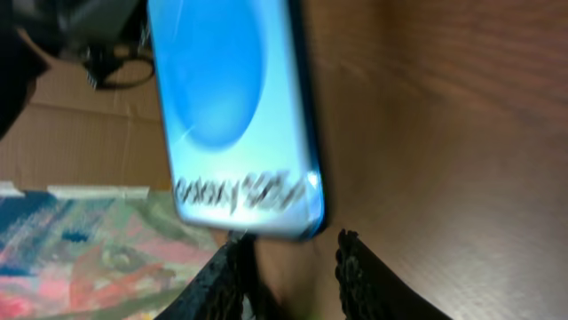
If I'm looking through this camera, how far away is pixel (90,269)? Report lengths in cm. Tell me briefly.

Estimated at 85 centimeters.

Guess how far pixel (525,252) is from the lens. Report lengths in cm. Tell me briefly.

It's 22 centimeters away.

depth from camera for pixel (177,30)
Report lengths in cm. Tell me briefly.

Close to 10 centimeters.

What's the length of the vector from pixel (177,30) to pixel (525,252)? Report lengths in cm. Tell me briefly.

approx 28 centimeters

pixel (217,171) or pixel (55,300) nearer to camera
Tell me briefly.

Pixel (217,171), it seems.

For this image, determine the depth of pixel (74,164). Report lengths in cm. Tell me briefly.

Maybe 70 centimeters.

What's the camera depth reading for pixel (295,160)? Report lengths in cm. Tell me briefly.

8 centimeters.

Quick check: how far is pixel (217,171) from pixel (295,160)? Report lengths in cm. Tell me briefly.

I get 3 centimeters.

